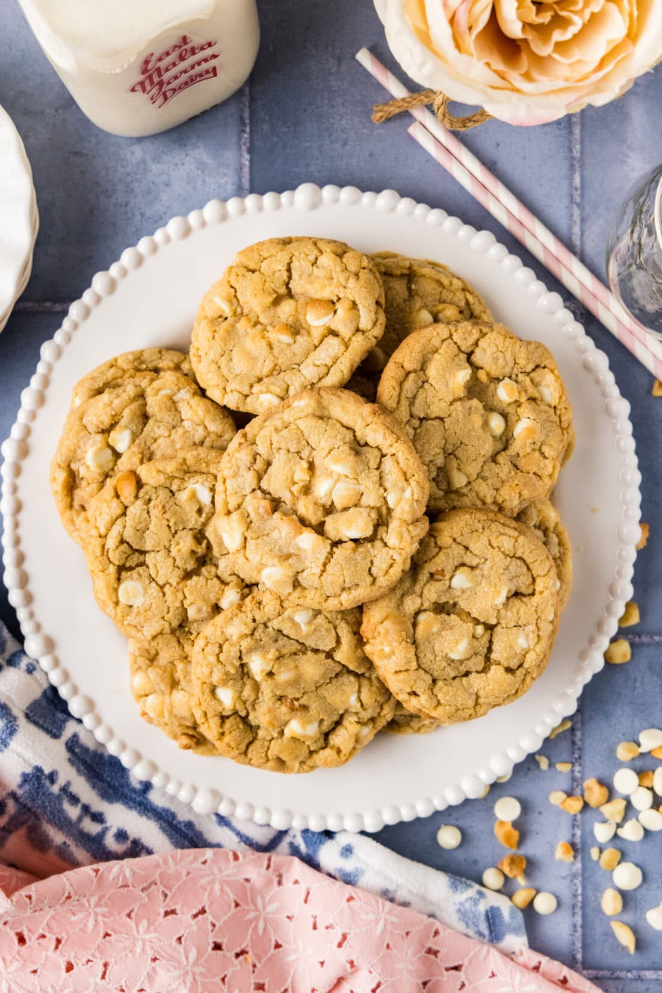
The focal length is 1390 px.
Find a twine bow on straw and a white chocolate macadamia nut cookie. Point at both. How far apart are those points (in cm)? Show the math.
Twine bow on straw: pixel (436, 107), depth ≈ 54.1 cm
White chocolate macadamia nut cookie: pixel (322, 501), depth ≈ 51.1 cm
Difference across the image ≈ 15.9 cm
Depth difference = 54.1 - 51.1 = 3.0 cm
Straight-line distance = √(difference across the image² + depth difference²) = √(15.9² + 3.0²) = 16.2 cm
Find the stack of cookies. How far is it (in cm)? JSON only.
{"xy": [322, 507], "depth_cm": 51.1}
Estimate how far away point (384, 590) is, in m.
0.513
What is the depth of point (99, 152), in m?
0.606
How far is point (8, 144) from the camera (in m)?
0.571
